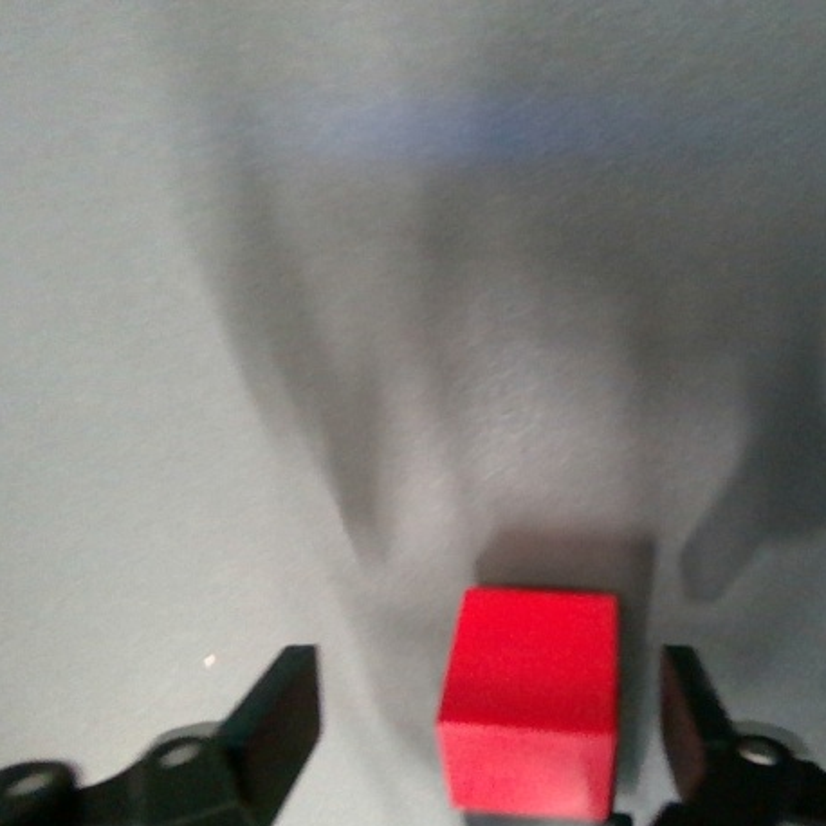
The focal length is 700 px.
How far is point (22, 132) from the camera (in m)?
0.119
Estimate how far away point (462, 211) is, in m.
0.118
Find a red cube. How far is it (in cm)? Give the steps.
Position in the image: (525, 722)
Opposite edges: (521, 814), (534, 590)
Span in pixels = sqrt((534 - 521)^2 + (814 - 590)^2) = 224 px
Actual span ≈ 4.5 cm
Distance = focal length * actual span / span in pixels = 700 * 4.5 / 224 = 14.1 cm
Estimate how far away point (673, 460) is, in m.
0.142
